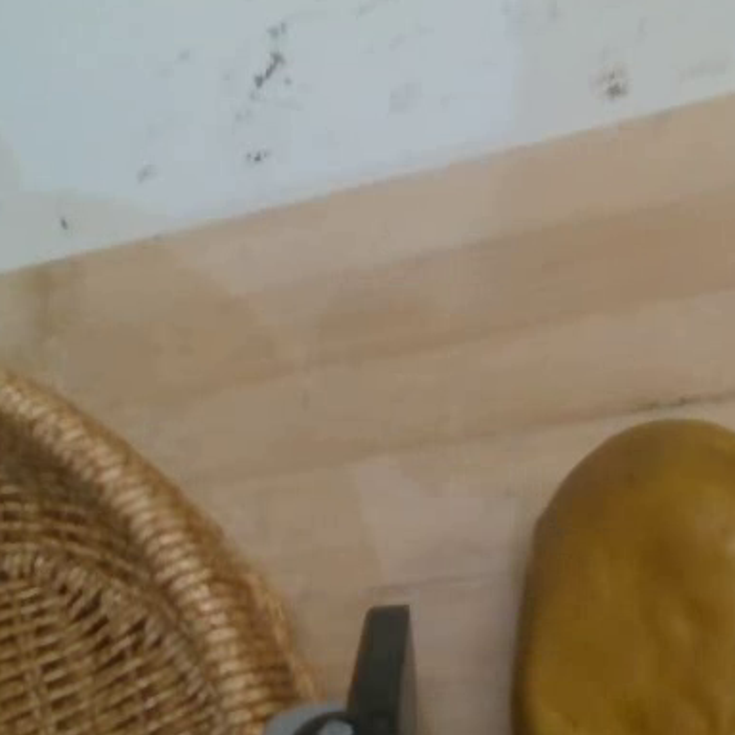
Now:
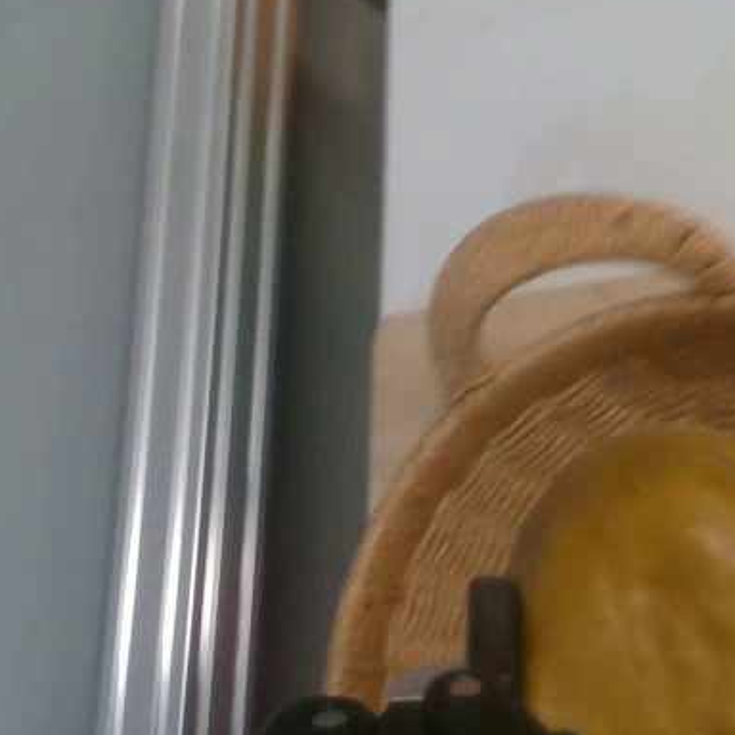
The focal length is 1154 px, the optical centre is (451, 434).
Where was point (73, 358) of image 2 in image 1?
out of view
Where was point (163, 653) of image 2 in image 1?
out of view
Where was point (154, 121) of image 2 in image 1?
out of view
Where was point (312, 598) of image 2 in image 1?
out of view
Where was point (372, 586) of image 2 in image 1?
out of view
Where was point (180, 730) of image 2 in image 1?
out of view
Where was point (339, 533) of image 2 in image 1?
out of view
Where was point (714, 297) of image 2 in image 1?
out of view
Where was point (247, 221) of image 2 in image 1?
out of view
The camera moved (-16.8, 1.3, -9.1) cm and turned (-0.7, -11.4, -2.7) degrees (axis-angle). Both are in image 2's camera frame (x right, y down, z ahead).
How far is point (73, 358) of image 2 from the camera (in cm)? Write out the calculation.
In image 1: out of view, so can't triangulate
Estimated depth ≈ 49.1 cm
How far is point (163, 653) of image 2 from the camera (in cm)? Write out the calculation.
In image 1: out of view, so can't triangulate
Estimated depth ≈ 47.6 cm
